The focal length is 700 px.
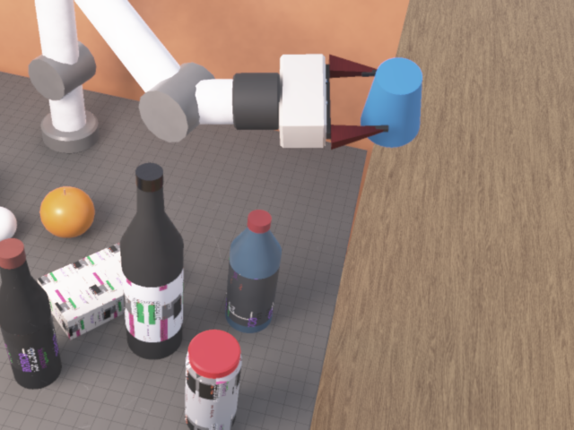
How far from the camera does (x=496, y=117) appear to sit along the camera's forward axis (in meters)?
2.661

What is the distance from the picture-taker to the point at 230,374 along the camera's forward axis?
79.1cm

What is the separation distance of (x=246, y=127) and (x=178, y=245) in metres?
0.180

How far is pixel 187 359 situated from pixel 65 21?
23.20 inches

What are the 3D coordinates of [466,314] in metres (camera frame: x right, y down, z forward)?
(0.495, 0.275, 1.940)

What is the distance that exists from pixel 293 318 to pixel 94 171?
447 mm

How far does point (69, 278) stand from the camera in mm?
977

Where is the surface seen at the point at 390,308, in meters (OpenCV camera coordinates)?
(0.283, 0.257, 1.926)

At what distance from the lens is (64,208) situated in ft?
3.404

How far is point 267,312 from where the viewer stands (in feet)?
3.210

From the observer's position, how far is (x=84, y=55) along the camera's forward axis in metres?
1.158

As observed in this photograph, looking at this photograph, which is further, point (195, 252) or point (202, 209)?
point (202, 209)

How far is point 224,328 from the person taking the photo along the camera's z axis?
3.267 feet

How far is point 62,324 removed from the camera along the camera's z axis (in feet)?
3.135

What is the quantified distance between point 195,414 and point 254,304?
175 mm

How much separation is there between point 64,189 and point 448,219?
144.3cm

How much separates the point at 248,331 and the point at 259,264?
0.447 ft

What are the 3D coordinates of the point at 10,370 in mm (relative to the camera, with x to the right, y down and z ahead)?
(-359, 202, 909)

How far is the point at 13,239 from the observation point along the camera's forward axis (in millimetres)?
766
